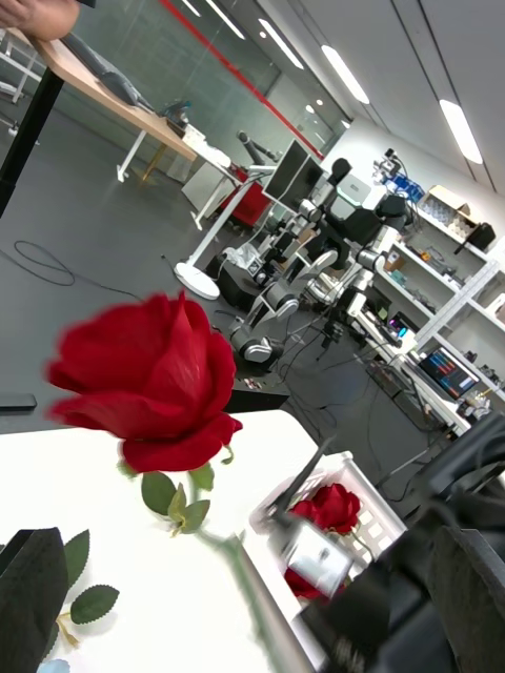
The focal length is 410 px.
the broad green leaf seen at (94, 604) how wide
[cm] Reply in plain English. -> The broad green leaf seen at (94, 604) is approximately 2.9 centimeters in width.
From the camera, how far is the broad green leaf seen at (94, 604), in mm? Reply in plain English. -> The broad green leaf seen at (94, 604) is at a depth of 382 millimeters.
